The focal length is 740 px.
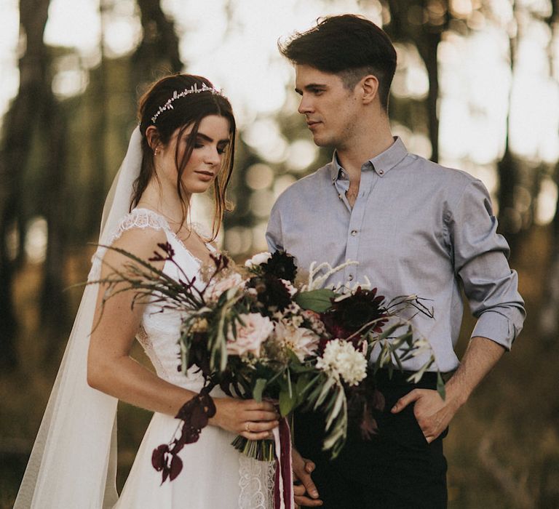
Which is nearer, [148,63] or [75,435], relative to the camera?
[75,435]

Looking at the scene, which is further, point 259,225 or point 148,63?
point 259,225

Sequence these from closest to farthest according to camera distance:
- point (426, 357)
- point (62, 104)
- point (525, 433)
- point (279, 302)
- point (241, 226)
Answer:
point (279, 302)
point (426, 357)
point (525, 433)
point (62, 104)
point (241, 226)

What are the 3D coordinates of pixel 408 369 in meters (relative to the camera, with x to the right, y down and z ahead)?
(0.55, 0.49, 3.13)

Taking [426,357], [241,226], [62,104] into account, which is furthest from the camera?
[241,226]

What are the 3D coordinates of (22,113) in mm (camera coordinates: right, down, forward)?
(-3135, -1716, 9016)

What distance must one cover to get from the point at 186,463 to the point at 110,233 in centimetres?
100

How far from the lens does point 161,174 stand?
10.8 ft

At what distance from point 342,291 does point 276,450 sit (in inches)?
28.1

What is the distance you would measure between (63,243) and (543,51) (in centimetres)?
932

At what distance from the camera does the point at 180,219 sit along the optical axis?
10.9ft

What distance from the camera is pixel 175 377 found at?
3062 mm

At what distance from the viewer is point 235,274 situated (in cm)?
261

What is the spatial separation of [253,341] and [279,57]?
378 inches

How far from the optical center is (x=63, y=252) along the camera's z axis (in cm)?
1386

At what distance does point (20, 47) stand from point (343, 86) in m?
7.79

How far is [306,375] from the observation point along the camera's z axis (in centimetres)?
257

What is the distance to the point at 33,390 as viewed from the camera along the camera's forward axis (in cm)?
988

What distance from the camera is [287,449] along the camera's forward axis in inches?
112

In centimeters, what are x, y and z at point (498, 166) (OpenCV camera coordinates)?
(443, -177, 1493)

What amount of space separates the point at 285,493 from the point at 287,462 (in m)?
0.12

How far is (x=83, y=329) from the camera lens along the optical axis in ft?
10.5
